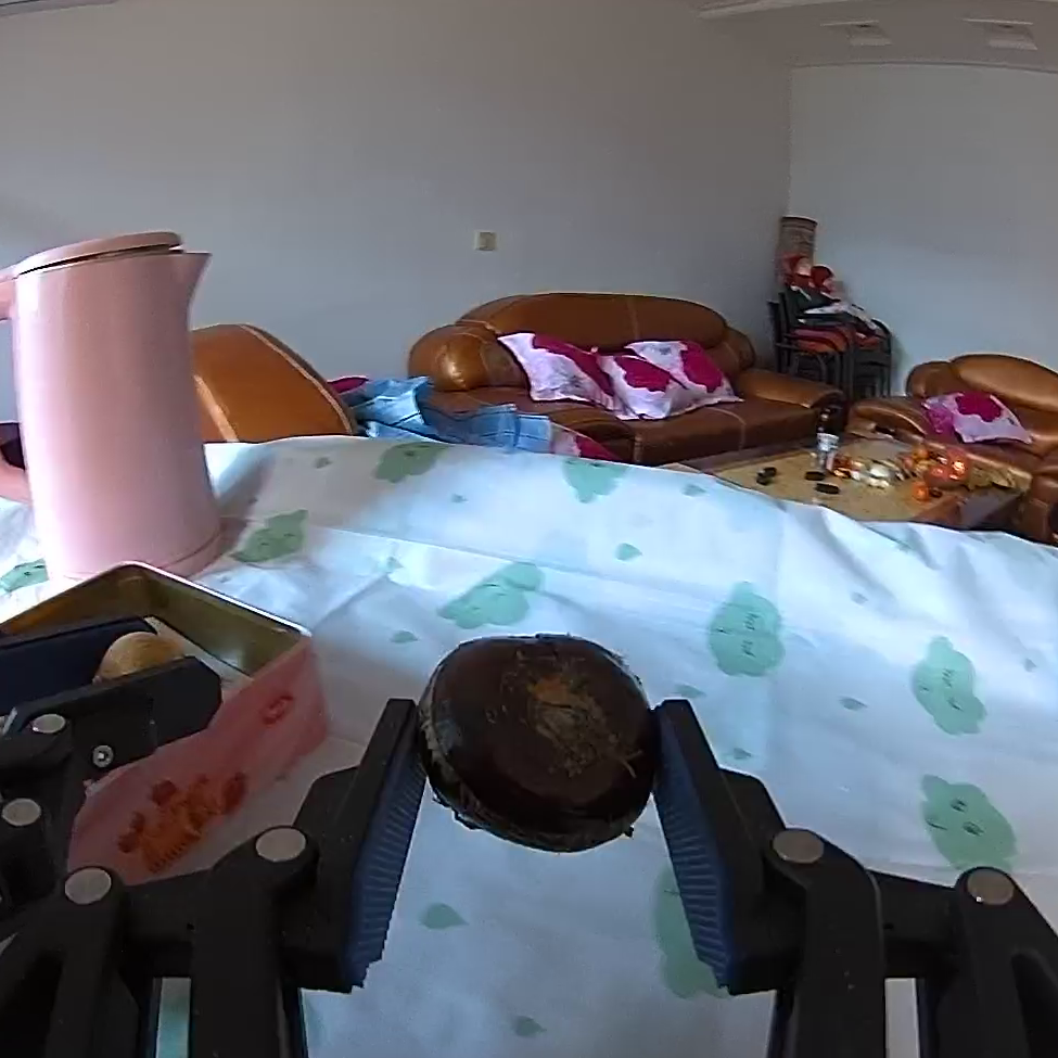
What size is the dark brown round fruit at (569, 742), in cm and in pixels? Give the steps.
Actual span: about 3.9 cm
Edges: (422, 747), (657, 740)
Span in pixels = sqrt((657 - 422)^2 + (747 - 740)^2) = 235 px
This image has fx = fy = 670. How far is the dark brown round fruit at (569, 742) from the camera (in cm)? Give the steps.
Depth = focal length * actual span / span in pixels = 670 * 3.9 / 235 = 11.1 cm
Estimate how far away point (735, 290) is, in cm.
391.0
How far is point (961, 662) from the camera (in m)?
0.314
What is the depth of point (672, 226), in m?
3.469
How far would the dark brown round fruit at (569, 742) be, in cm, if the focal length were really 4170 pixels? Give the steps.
Depth = focal length * actual span / span in pixels = 4170 * 3.9 / 235 = 69.2 cm
